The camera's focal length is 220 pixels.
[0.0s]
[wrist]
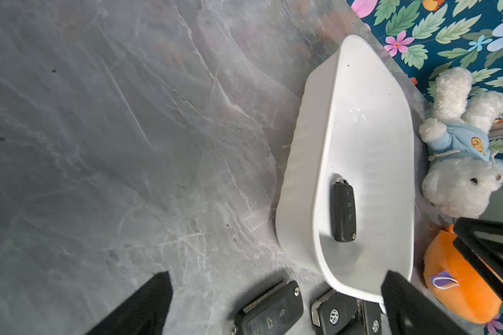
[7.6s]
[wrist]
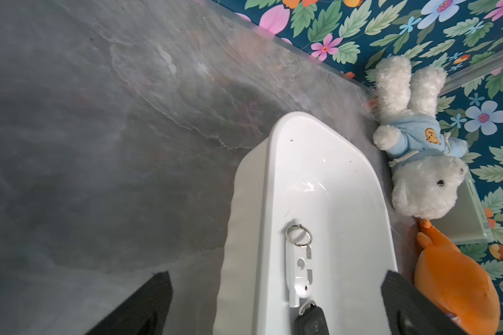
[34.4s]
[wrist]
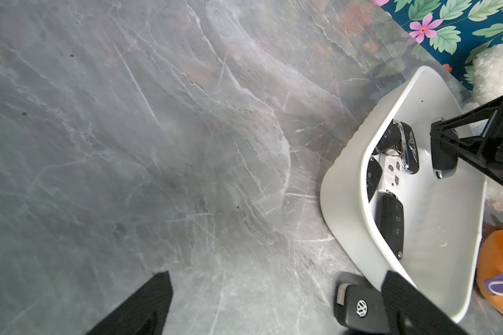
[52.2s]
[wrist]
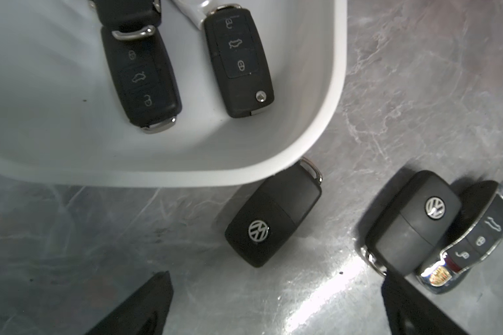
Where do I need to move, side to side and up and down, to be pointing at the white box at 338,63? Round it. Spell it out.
Two centimetres to the right and eight centimetres up.
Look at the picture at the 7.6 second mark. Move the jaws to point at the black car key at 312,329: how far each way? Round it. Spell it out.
Three centimetres to the right and twelve centimetres down.
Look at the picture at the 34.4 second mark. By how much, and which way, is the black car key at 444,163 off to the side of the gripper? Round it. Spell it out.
Nineteen centimetres to the right.
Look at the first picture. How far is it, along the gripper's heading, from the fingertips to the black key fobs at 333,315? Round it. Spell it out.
Seven centimetres.
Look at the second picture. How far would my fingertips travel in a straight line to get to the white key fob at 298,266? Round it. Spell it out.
Twelve centimetres.
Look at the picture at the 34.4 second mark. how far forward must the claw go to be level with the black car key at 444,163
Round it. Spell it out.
Sixteen centimetres.
